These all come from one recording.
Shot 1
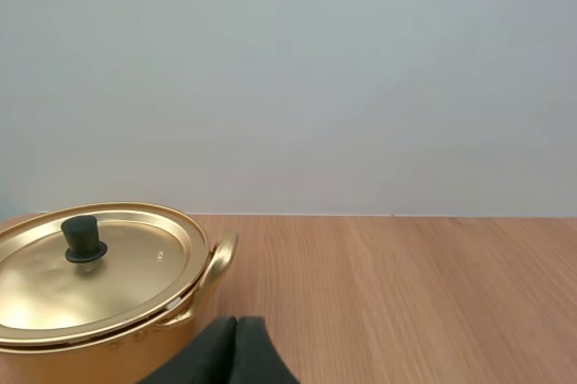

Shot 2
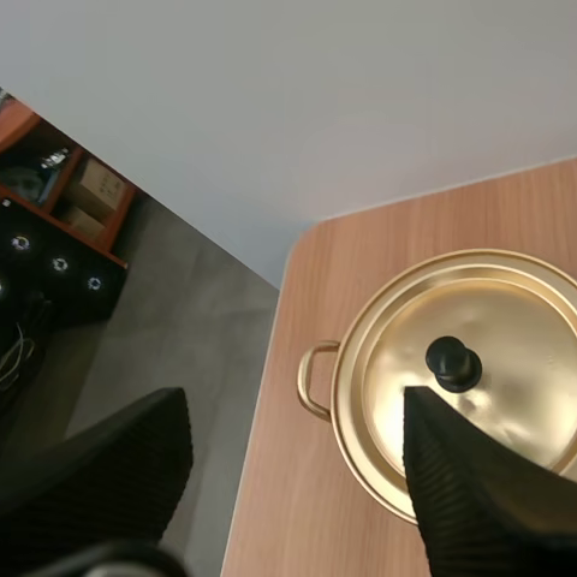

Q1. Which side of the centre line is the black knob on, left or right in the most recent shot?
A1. Right.

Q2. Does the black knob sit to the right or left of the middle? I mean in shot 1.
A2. Left.

